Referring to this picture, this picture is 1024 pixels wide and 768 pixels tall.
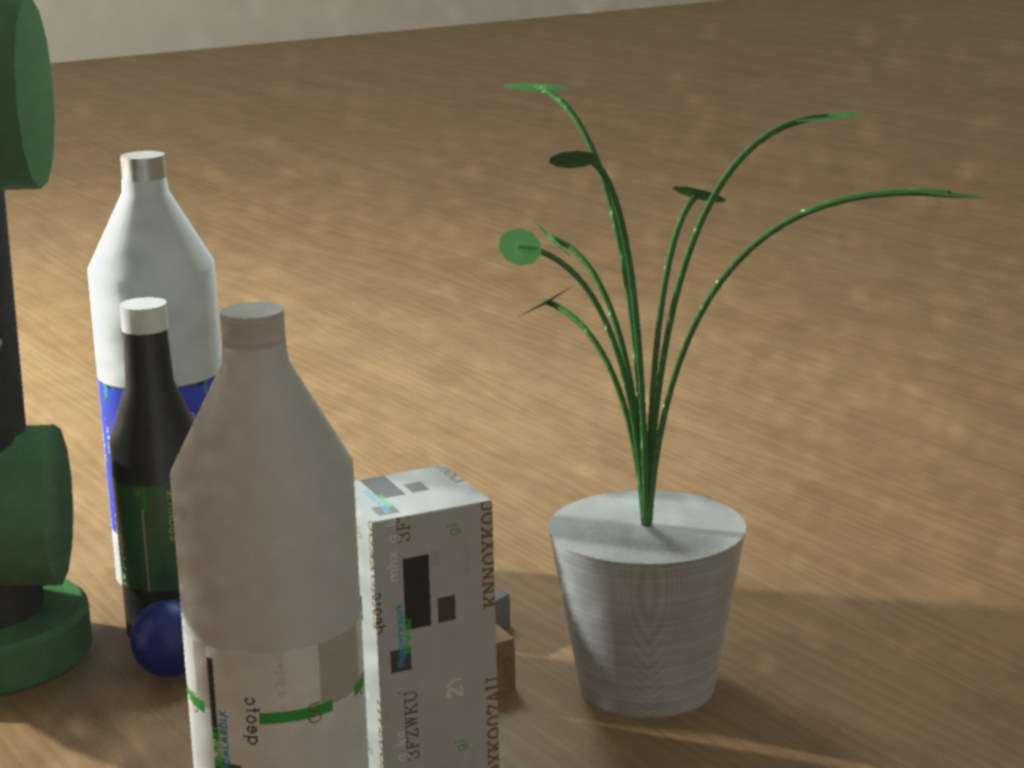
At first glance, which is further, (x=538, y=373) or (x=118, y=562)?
(x=538, y=373)

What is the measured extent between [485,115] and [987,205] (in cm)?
112.9

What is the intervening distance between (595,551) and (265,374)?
0.308 m

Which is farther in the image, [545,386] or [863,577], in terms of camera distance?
[545,386]

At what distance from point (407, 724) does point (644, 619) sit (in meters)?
0.182

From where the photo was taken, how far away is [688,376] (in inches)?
70.75

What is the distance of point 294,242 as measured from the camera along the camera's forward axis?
240.2 cm

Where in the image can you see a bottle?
(146,458)

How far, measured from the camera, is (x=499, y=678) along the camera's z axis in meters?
1.160

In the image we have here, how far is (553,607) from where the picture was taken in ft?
4.210

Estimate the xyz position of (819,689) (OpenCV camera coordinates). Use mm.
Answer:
(194, 192, 1155)

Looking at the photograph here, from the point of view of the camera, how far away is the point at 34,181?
1.003m

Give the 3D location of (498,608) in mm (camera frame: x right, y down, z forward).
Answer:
(-9, 152, 1242)

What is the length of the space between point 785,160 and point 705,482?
57.35 inches

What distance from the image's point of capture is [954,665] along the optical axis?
1.183 meters

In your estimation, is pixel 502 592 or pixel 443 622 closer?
pixel 443 622

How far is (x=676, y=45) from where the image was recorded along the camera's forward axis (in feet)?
14.119

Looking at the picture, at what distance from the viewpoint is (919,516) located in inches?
56.34
